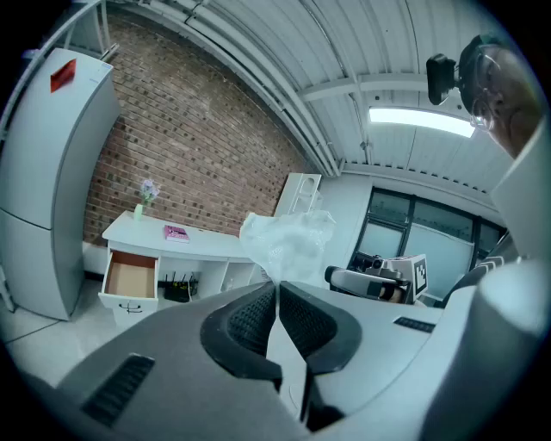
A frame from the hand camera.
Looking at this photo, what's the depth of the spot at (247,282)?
Approximately 1.31 meters
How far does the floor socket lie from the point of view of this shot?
Floor socket not found
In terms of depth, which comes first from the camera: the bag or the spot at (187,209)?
The bag
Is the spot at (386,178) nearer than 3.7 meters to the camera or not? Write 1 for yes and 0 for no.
1
